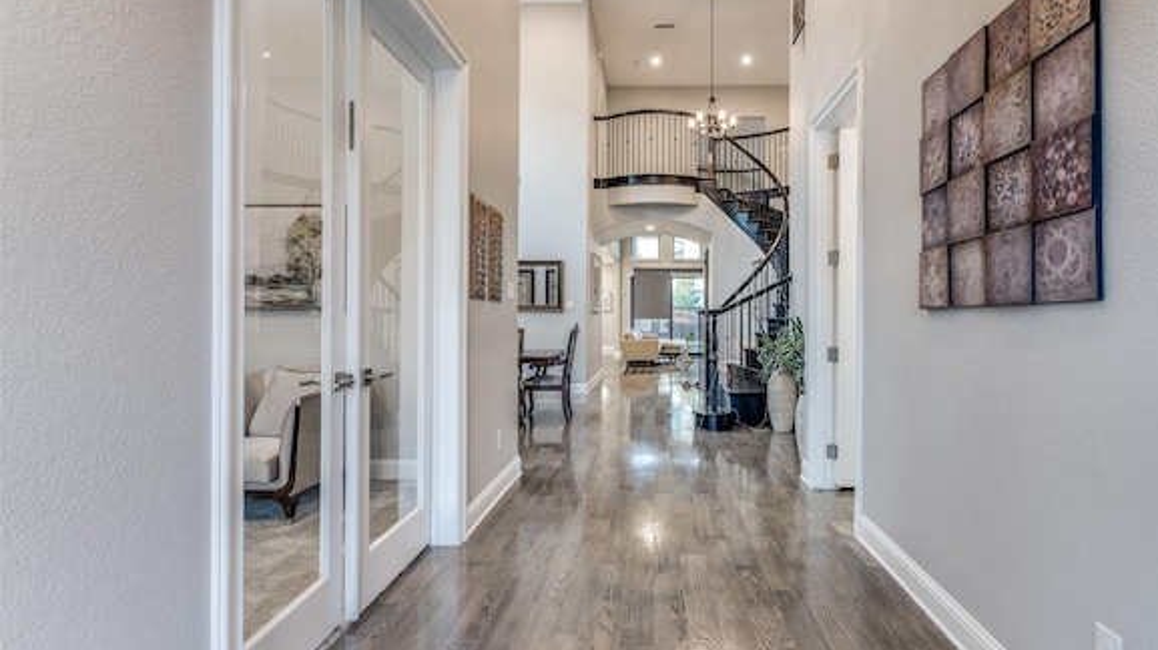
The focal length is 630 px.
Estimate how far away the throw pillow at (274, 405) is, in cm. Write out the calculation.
Opposite edges: (302, 367), (252, 436)
True span ~ 26.3 cm
Span in pixels = sqrt((302 - 252)**2 + (436 - 367)**2) = 85 px
Distance = focal length * true span / span in pixels = 630 * 26.3 / 85 = 194.9 cm
